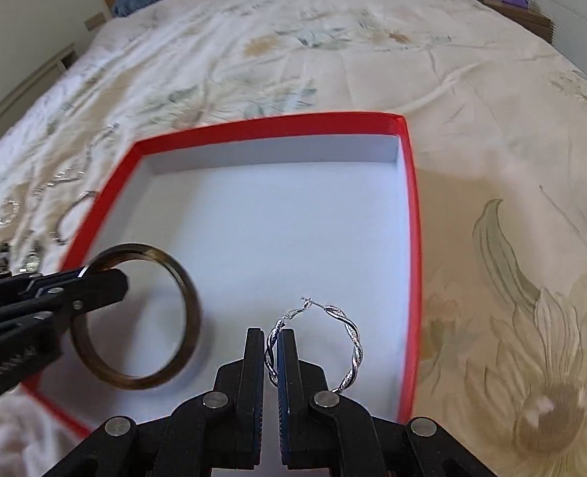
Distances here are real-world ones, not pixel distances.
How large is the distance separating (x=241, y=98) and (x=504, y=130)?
24.8 cm

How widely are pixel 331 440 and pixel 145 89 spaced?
20.17 inches

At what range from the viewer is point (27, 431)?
0.132 metres

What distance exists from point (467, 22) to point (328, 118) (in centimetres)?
48.3

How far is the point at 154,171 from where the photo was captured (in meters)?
0.245

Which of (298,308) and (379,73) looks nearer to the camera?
(298,308)

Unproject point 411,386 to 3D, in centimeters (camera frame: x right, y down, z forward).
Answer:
(4.3, 5.3, 9.9)

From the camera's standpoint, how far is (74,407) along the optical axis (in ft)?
0.462

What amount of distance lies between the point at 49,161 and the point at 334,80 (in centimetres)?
38.9

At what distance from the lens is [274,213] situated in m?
0.197

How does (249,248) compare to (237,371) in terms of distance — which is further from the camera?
(249,248)

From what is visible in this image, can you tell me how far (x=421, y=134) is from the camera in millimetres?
213

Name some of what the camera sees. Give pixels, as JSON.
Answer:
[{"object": "twisted silver hoop", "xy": [320, 348]}]

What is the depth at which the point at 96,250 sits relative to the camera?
19.0 centimetres

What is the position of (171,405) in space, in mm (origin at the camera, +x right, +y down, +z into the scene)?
(-64, 89, 141)

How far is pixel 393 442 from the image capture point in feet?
0.206

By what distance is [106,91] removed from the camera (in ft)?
1.391

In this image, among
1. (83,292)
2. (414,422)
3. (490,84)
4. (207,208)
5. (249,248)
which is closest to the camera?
(414,422)
